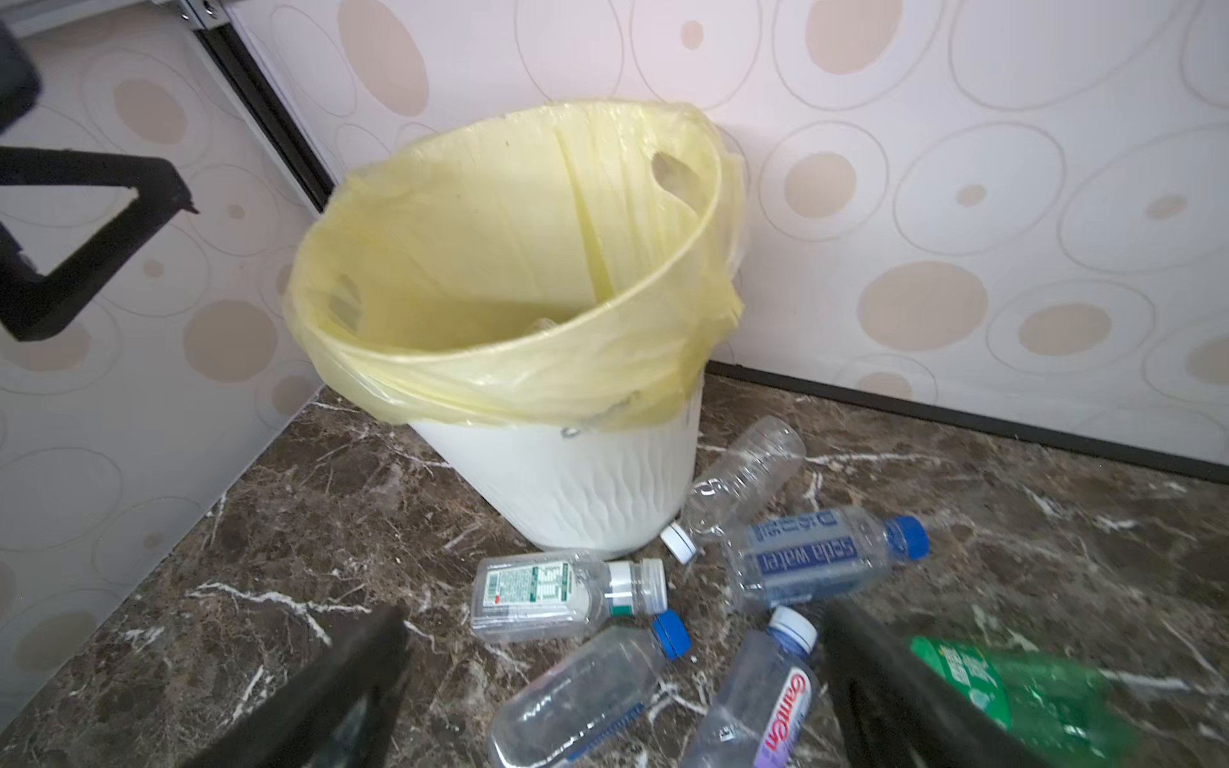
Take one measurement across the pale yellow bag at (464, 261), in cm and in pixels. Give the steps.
Actual span ≈ 25.6 cm
Opposite edges: (297, 257), (734, 268)
Span in the image = √((734 - 297)² + (268 - 257)²) = 437 px
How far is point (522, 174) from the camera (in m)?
0.38
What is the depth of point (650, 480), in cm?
32.6
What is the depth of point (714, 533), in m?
0.39
